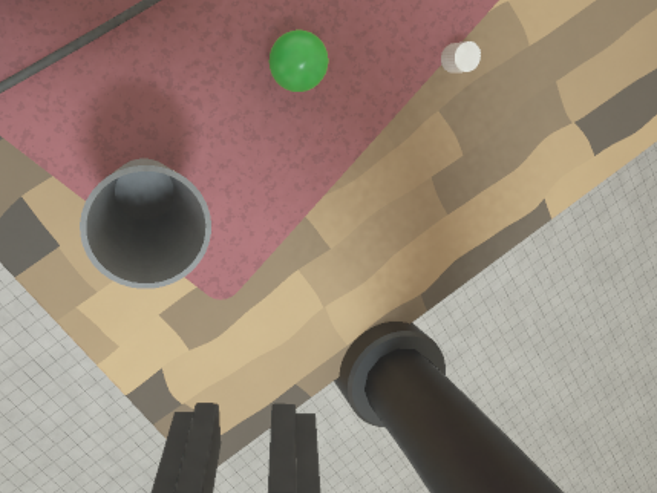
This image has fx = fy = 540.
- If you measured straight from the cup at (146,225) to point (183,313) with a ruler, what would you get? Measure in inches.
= 3.1
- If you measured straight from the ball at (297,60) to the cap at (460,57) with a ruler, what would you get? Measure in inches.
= 5.1
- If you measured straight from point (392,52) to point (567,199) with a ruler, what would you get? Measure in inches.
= 8.4
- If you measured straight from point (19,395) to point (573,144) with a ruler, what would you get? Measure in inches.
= 50.4
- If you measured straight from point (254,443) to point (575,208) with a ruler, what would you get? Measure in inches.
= 44.2
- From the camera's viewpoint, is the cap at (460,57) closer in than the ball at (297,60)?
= No.
